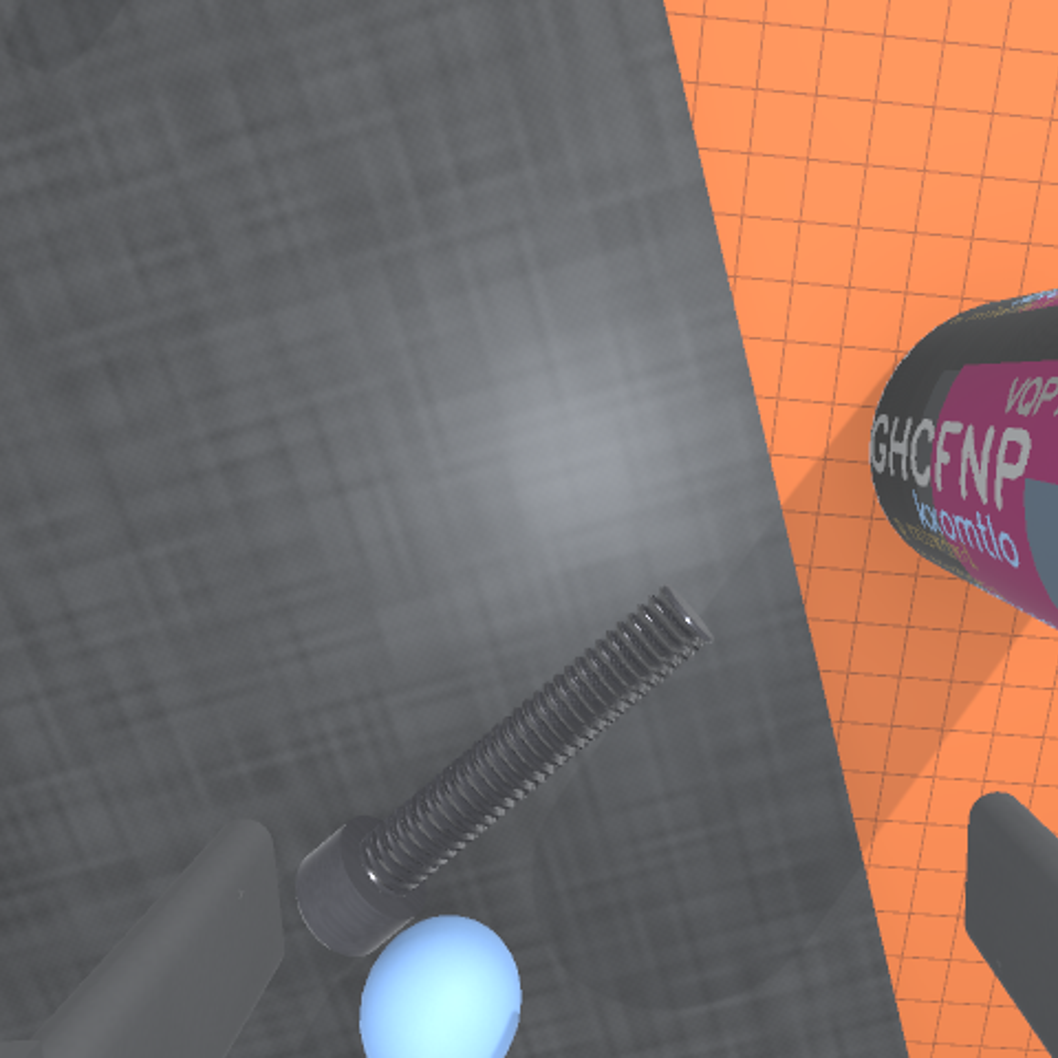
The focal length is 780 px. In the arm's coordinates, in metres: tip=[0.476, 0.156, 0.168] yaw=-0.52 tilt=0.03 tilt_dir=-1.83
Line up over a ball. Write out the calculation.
Ball: at (441, 992)
Where the gripper would land: (612, 666)
Error right in the image ≈ -0.045 m
Error up in the image ≈ -0.080 m
Image right, in the arm's axes = (cos(yaw), sin(yaw)) = (cos(-0.52), sin(-0.52)) = (0.868, -0.497)
Image up, in the arm's axes = (-sin(yaw), cos(yaw)) = (0.497, 0.868)
Move = error right × image right + error up × image up = -0.045 × (0.868, -0.497) + (-0.080) × (0.497, 0.868) = (-0.079, -0.047) m
Goal = tip + move = (0.476, 0.156) + (-0.079, -0.047) = (0.397, 0.109) m
Distance to move = √((-0.079)² + (-0.047)²) = 0.092 m
Lined up before moving (within 0.02 m)? 0.092 ≥ 0.02, so no
